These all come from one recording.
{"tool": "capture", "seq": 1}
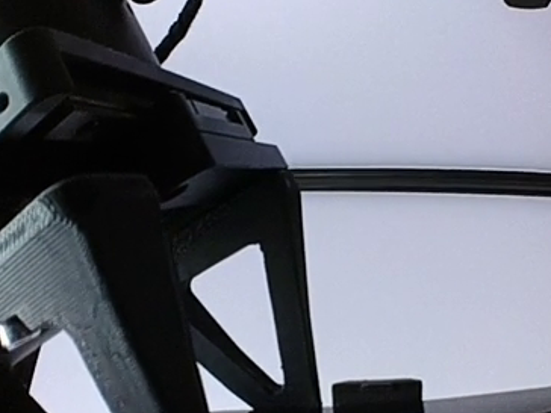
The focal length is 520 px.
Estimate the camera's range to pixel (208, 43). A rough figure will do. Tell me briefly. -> About 70 cm from the camera.
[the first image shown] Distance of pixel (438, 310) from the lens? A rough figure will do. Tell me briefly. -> About 72 cm from the camera.
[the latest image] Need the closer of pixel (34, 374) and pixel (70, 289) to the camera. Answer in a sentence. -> Pixel (70, 289) is nearer.
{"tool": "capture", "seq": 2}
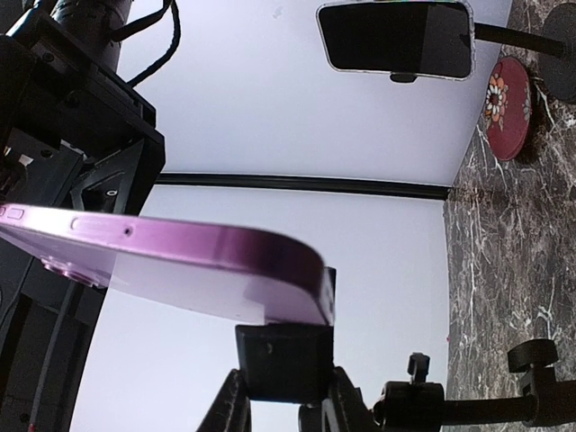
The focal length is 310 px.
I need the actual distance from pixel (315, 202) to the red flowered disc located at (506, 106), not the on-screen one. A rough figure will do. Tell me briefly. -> roughly 58 cm
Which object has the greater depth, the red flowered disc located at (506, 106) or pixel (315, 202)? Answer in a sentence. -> That would be pixel (315, 202).
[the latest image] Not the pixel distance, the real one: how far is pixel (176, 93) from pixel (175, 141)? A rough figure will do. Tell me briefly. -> Looks like 20 cm.
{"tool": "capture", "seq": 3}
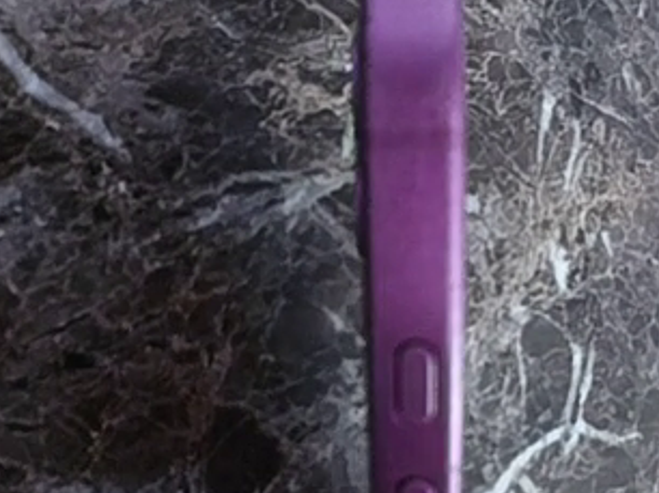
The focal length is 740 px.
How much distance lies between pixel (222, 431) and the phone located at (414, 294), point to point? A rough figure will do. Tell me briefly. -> roughly 8 cm
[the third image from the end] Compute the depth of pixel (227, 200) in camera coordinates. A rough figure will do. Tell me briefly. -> Depth: 16 cm.
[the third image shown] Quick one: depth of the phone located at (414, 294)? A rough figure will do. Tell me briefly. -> Estimated at 6 cm.
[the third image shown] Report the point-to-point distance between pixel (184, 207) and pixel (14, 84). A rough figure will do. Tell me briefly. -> Estimated: 4 cm.
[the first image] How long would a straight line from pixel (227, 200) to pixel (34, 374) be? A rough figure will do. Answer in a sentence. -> I'd say 84 cm.
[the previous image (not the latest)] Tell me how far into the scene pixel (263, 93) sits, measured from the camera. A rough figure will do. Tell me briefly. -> 66 cm.
